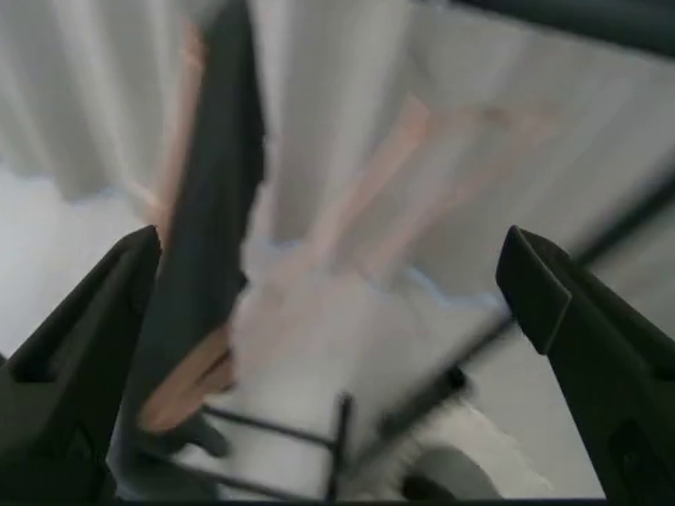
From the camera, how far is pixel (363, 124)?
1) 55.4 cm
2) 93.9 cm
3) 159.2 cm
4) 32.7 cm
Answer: 2
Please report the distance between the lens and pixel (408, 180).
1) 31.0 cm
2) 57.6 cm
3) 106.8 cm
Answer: 3
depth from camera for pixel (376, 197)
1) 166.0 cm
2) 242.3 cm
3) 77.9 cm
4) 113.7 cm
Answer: 4
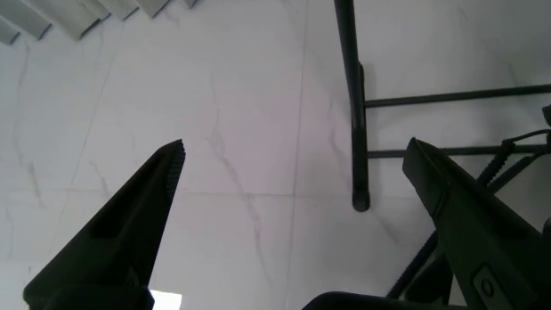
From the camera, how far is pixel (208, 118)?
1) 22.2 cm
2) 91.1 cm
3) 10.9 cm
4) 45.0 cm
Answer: 2
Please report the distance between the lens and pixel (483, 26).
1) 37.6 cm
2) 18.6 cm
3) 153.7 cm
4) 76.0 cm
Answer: 4
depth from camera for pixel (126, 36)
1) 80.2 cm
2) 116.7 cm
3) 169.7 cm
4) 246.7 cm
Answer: 2
